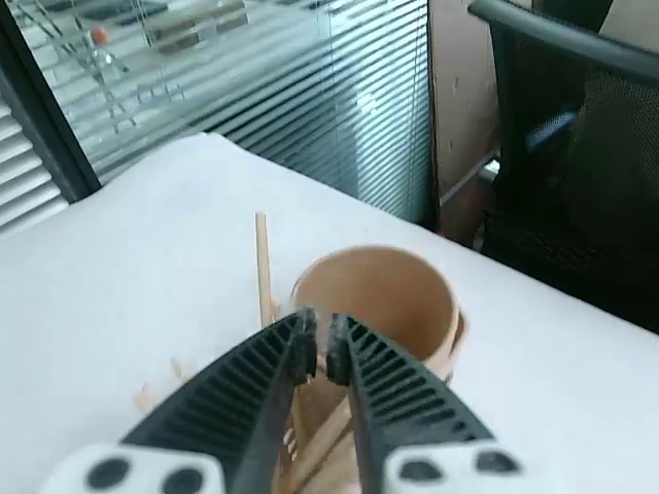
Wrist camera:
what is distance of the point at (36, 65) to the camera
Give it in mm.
485 mm
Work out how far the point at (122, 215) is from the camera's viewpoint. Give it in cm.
60.3 cm
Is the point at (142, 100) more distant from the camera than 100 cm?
no
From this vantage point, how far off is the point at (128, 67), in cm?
62.7 cm
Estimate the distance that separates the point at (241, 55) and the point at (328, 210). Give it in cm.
33.3 cm
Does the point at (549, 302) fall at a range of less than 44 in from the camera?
yes
